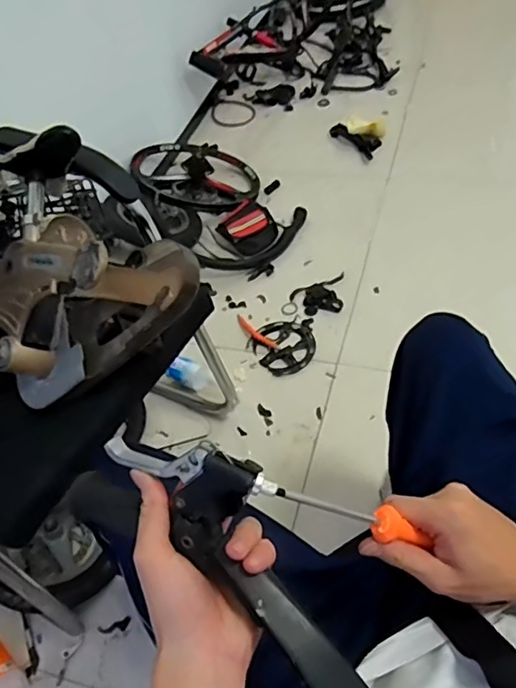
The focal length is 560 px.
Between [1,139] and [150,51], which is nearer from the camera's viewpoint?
[1,139]

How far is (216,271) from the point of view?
5.246ft

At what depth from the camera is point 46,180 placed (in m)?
0.87

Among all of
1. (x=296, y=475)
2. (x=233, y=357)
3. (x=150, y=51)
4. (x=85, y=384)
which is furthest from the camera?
(x=150, y=51)

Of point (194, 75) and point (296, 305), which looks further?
point (194, 75)

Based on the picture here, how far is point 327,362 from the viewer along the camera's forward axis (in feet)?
4.50

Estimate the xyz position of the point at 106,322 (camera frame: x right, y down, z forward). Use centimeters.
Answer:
(-21.2, -3.0, 79.5)

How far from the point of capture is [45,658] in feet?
3.24

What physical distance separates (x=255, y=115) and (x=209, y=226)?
70.6 cm

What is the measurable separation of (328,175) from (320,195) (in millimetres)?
126

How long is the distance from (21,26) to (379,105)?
126.7cm

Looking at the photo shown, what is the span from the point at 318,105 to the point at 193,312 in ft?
5.15

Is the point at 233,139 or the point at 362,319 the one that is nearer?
the point at 362,319

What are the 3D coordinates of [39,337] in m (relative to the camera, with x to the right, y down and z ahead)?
(-0.298, -0.008, 0.774)

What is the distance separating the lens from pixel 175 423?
1.30 metres

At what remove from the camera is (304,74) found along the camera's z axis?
2.39m

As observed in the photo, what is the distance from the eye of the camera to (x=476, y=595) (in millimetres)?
384

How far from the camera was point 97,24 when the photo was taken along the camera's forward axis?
2.05m

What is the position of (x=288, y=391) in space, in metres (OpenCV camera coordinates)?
(0.072, 0.113, 1.324)

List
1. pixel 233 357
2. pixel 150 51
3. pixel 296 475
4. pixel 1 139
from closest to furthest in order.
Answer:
pixel 1 139 → pixel 296 475 → pixel 233 357 → pixel 150 51

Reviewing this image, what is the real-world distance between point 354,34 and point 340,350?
5.392 ft

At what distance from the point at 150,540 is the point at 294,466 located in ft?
2.92

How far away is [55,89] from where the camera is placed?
82.84 inches
